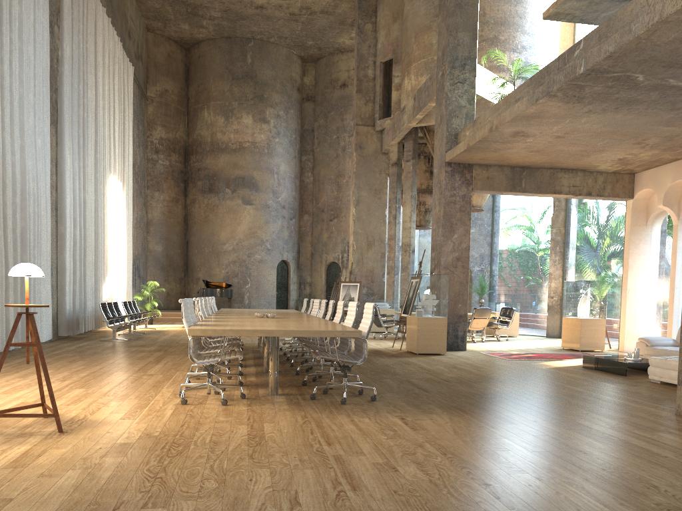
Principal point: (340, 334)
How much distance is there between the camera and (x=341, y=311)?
7.83 meters

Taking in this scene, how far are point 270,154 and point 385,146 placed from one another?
795 cm

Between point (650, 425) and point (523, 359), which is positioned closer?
point (650, 425)

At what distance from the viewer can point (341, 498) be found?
10.3 ft

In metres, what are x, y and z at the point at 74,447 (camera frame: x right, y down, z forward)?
(-1.84, 0.78, 4.03)

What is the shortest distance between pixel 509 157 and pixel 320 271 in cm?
1556

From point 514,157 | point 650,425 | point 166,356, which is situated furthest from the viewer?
point 514,157

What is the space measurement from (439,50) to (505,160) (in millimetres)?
2856

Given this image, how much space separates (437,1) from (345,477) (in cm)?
1517

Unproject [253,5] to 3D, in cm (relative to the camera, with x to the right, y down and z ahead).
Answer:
(-318, -1196, 2126)

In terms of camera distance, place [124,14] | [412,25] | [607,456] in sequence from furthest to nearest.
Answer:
[124,14] → [412,25] → [607,456]

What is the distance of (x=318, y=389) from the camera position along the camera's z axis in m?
6.76

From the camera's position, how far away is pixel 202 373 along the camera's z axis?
6818 millimetres

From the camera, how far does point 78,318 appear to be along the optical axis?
44.7 feet

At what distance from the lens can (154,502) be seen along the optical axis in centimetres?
301

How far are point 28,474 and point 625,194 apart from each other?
41.7 feet

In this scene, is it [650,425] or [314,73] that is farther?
[314,73]

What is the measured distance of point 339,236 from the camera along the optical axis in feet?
83.9

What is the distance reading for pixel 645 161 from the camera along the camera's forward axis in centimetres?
1143

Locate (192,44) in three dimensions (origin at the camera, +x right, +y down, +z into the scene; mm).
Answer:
(-6274, -12249, 24671)

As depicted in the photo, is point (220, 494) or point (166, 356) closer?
point (220, 494)

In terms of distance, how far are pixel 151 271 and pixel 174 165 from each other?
464cm

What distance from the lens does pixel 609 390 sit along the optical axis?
7157mm
